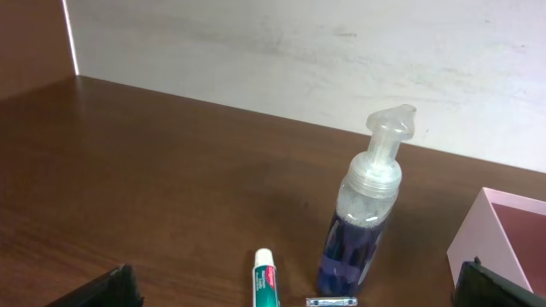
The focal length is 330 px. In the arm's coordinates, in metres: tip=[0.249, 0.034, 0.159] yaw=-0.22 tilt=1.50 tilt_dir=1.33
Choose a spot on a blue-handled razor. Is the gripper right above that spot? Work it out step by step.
Blue-handled razor: pixel (330, 304)
Where the gripper would land: below the image
Error right in the image ≈ 0.054 m
Error up in the image ≈ 0.120 m
Image right, in the arm's axes = (cos(yaw), sin(yaw)) = (cos(-0.22), sin(-0.22)) = (0.976, -0.218)
Image up, in the arm's axes = (-sin(yaw), cos(yaw)) = (0.218, 0.976)
Move = error right · image right + error up · image up = 0.054 · (0.976, -0.218) + 0.120 · (0.218, 0.976) = (0.079, 0.105) m
Target = tip + move = (0.249, 0.034) + (0.079, 0.105) = (0.328, 0.139) m
Length of the move = √(0.079² + 0.105²) = 0.131 m
Lined up (within 0.02 m)? 0.131 ≥ 0.02, so no
